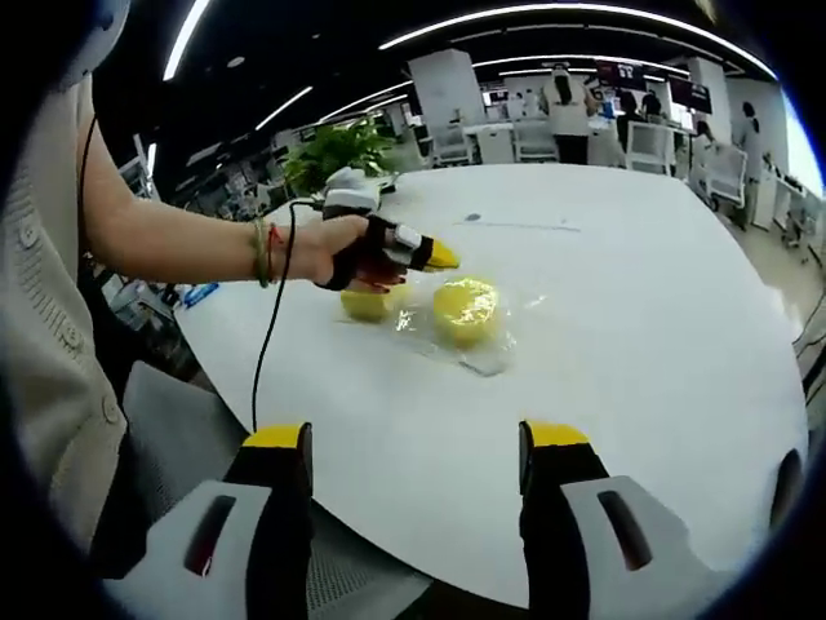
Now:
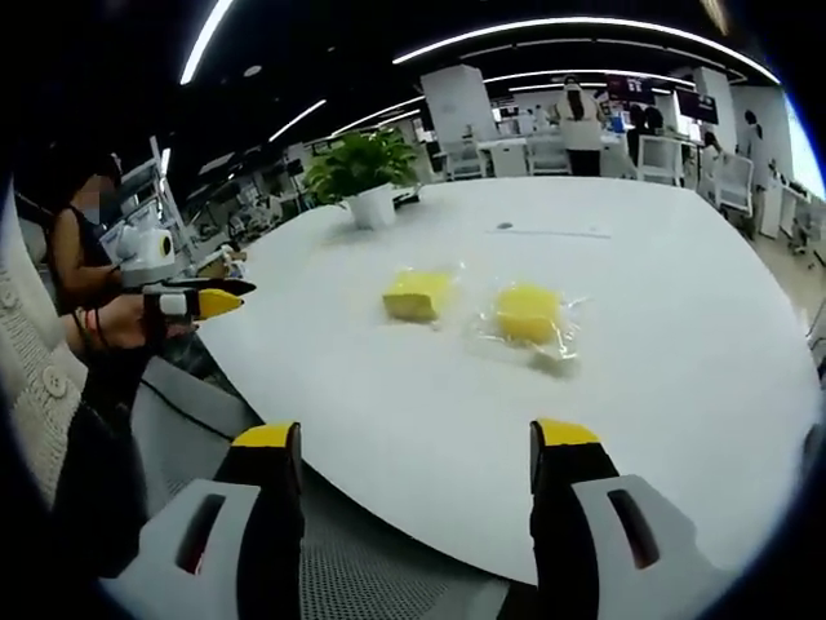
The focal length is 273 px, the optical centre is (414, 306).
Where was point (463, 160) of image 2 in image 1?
[450, 145]
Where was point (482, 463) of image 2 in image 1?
[411, 463]
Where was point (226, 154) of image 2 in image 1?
[213, 144]
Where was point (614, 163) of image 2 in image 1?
[603, 149]
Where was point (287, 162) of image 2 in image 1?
[274, 149]
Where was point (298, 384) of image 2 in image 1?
[263, 380]
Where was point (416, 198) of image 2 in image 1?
[392, 188]
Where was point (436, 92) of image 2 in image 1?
[424, 77]
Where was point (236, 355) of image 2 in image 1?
[214, 352]
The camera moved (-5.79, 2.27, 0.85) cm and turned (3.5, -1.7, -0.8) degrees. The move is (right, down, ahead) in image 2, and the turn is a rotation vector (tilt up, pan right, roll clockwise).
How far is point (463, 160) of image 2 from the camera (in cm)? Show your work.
In image 1: (450, 145)
Lens distortion: too large to triangulate
Depth ≈ 309.5 cm
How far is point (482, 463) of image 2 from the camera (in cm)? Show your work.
In image 1: (411, 463)
Lens distortion: too large to triangulate
Depth ≈ 20.7 cm
